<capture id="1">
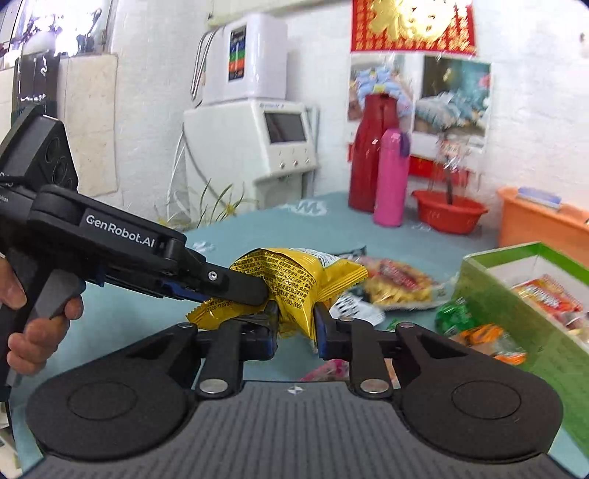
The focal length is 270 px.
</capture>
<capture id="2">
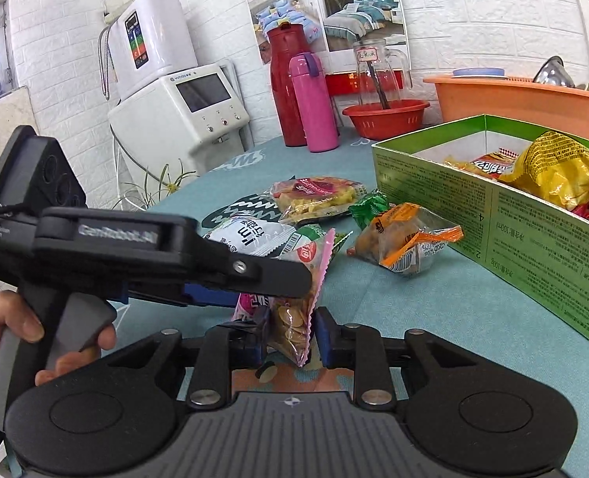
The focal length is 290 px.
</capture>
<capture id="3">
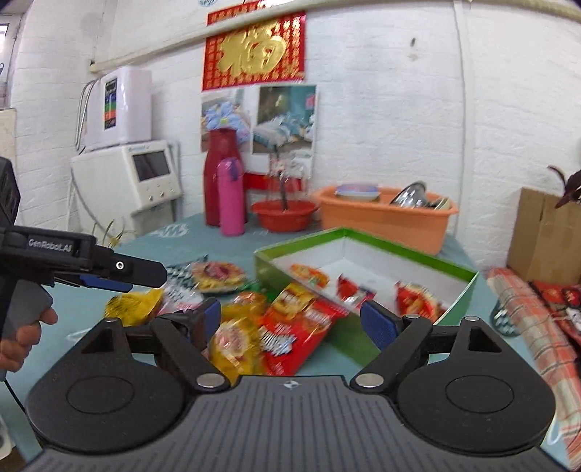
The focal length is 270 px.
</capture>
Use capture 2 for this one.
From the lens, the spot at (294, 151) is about 606 mm away.
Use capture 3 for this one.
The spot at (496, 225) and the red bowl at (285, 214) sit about 644 mm from each other.
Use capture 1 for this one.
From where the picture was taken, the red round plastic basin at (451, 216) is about 494 mm away.
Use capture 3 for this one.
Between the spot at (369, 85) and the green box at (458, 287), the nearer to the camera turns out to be the green box at (458, 287).
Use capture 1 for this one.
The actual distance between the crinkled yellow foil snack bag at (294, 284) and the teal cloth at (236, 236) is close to 368 mm.
